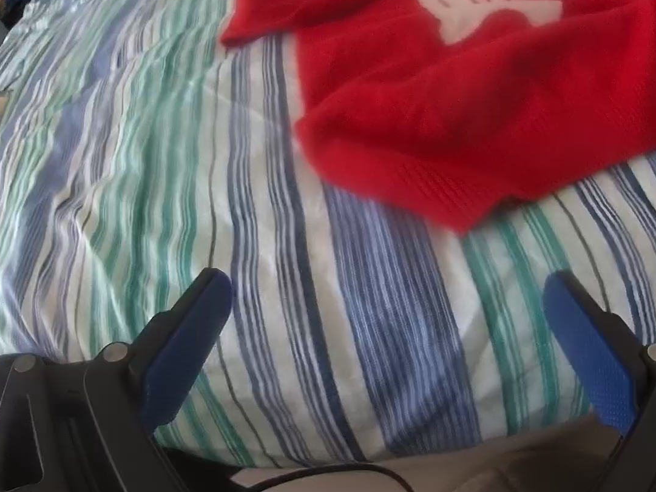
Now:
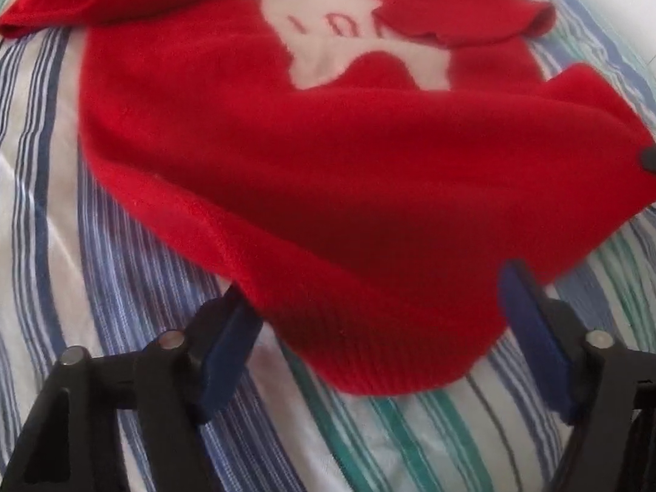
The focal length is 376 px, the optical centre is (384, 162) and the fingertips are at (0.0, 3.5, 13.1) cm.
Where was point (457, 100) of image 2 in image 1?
[552, 27]
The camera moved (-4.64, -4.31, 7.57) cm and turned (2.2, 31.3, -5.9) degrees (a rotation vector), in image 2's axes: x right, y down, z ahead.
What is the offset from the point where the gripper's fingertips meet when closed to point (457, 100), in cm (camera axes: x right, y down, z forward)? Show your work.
Same point in image 1: (552, 27)
Lens distortion: too large to triangulate
Depth by eye ≈ 18.4 cm
Right of the camera = (x - centre x) · depth / focal length = (457 - 384) · 18.4 / 376 = 3.6 cm
Down from the camera = (y - centre y) · depth / focal length = (100 - 162) · 18.4 / 376 = -3.0 cm
Offset = (right, down, depth) - fingertips = (3.6, -3.0, 18.4) - (0.0, 3.5, 13.1) = (3.6, -6.5, 5.3) cm
Would the fingertips close on that exact spot? no
